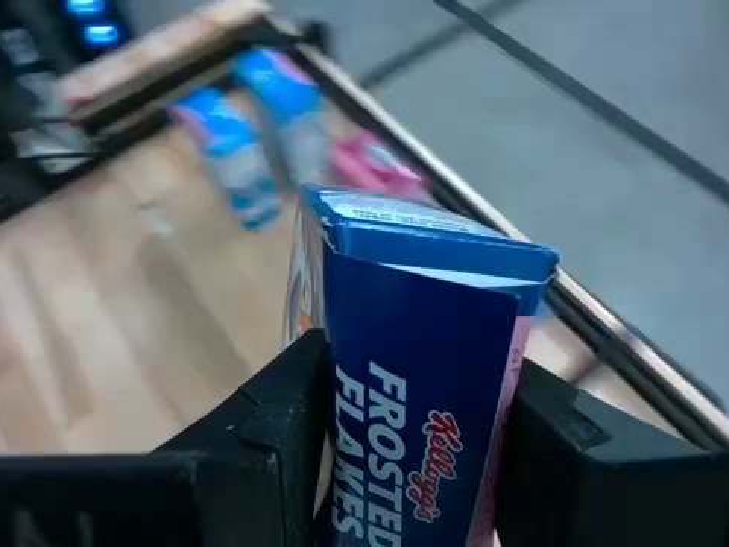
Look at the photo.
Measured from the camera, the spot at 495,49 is 1.85 m away.
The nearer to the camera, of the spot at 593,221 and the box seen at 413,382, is the box seen at 413,382.
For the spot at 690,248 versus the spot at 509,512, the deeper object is the spot at 690,248.
